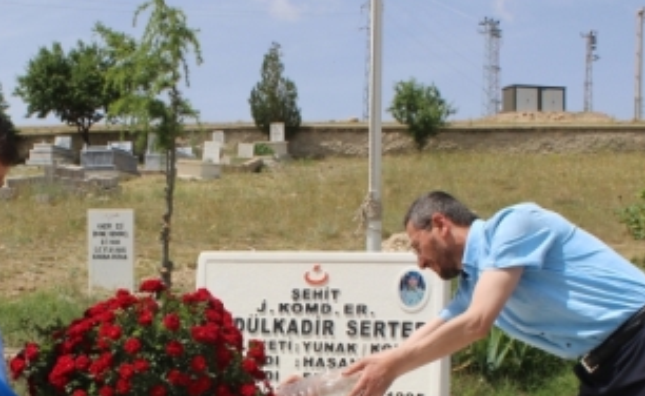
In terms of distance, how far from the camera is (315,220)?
641 inches

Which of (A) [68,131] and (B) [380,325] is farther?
(A) [68,131]

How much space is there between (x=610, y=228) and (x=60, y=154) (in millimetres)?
16168

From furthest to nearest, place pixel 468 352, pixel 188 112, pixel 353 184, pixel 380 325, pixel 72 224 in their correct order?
pixel 353 184 → pixel 72 224 → pixel 188 112 → pixel 468 352 → pixel 380 325

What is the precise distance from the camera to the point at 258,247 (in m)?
14.1

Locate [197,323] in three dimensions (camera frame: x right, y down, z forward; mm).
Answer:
(-363, 364, 3146)

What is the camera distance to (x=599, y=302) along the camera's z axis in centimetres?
295

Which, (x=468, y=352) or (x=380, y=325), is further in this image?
(x=468, y=352)

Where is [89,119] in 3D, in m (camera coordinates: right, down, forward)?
(-9.49, -3.26, 44.09)

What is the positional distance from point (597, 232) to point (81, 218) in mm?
7510

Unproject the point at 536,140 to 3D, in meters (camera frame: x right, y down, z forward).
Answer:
(6.75, -1.81, 36.10)

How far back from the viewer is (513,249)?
2.91 meters

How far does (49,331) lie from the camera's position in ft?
10.8

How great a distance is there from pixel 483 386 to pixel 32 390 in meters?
4.93

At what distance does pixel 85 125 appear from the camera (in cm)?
4420

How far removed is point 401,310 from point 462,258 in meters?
1.47

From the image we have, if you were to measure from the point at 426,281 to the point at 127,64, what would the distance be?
22.4 ft

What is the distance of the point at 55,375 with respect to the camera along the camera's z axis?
2999 millimetres

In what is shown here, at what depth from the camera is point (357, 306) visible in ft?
15.2

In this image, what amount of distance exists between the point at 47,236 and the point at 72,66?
3001cm

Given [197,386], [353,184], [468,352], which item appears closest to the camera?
[197,386]

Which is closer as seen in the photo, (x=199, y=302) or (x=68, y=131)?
(x=199, y=302)

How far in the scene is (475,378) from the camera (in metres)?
7.85
